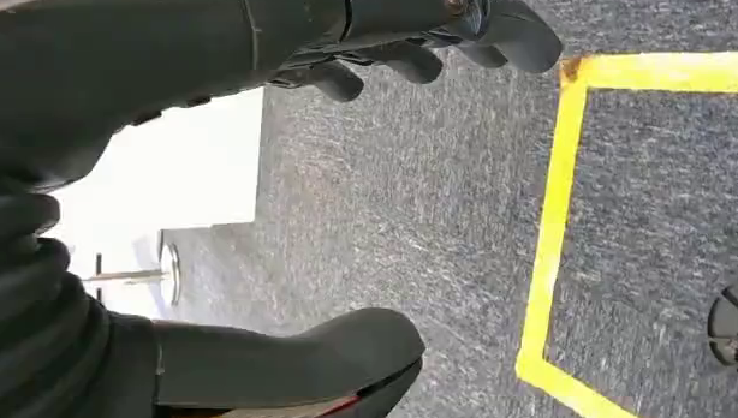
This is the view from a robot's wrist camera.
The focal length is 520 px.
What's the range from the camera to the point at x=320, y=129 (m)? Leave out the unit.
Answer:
1.332
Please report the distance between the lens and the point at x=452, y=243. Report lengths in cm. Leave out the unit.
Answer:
89.3
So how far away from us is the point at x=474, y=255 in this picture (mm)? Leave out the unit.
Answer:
843
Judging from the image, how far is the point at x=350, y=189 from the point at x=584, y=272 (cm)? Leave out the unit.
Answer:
64.6
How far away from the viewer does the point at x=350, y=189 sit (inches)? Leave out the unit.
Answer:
47.3
